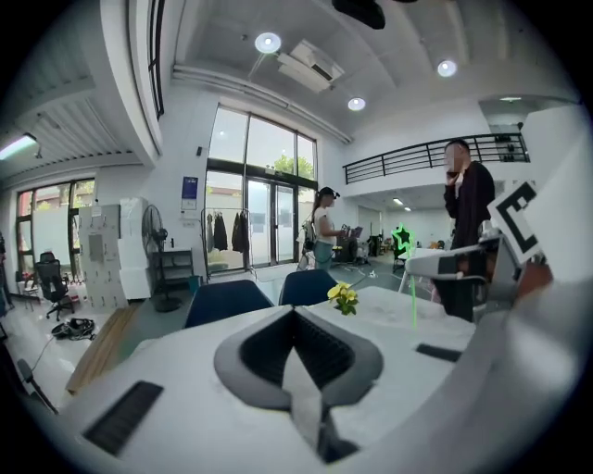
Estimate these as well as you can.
what depth is the spot at (233, 254) at
(in feet)
Answer:
10.4 feet
How far from the camera would you say the spot at (357, 200) is (feet)?
Answer:
18.7 feet
Give the depth of the spot at (182, 178) relative to the camera. (in feet)
Answer:
7.1 feet
Is the spot at (205, 140) in front of the spot at (314, 111), as seen from the camera?
Answer:
Yes
So which is further, the spot at (352, 214) or the spot at (281, 167)?
Answer:
The spot at (352, 214)
Distance between the spot at (314, 111) and the spot at (352, 214) please
(in feet)
Answer:
13.4 feet
